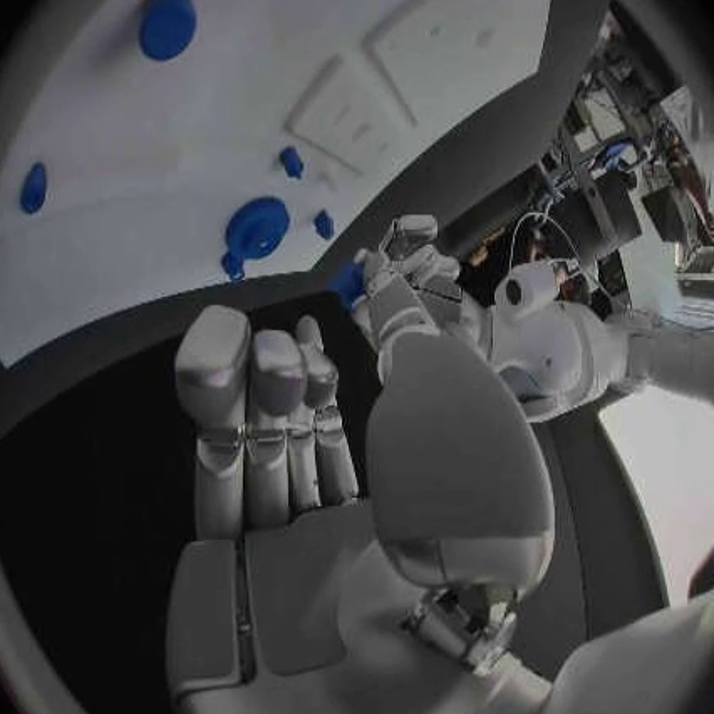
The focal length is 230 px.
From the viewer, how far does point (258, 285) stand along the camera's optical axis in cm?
30.7

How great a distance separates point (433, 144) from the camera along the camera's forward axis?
0.22m

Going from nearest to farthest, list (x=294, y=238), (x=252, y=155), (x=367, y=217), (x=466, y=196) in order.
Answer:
(x=252, y=155), (x=294, y=238), (x=367, y=217), (x=466, y=196)

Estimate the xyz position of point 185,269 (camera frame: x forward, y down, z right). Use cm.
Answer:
(16.6, -6.6, -15.6)

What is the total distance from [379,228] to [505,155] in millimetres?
279

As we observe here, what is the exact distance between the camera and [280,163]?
144 millimetres

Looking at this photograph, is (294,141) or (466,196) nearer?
(294,141)

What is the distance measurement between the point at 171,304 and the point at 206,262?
0.06 meters

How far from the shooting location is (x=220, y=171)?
116mm

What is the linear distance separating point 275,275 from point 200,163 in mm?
216

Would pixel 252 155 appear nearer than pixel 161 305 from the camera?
Yes

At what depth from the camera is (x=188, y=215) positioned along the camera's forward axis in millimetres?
125

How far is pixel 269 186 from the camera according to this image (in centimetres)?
15.8

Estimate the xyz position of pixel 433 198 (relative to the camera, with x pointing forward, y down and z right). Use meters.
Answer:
(0.380, -0.243, 0.144)

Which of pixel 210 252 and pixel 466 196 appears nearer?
pixel 210 252

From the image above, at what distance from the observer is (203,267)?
183 millimetres

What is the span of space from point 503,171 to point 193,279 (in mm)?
598

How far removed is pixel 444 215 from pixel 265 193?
0.49 m

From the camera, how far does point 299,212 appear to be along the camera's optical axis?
21.2cm

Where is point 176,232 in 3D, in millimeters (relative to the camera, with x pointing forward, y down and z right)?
(128, -77, -134)

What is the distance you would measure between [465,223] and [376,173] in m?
1.32

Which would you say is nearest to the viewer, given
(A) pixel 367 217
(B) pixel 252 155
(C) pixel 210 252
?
(B) pixel 252 155

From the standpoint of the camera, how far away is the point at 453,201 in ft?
1.45
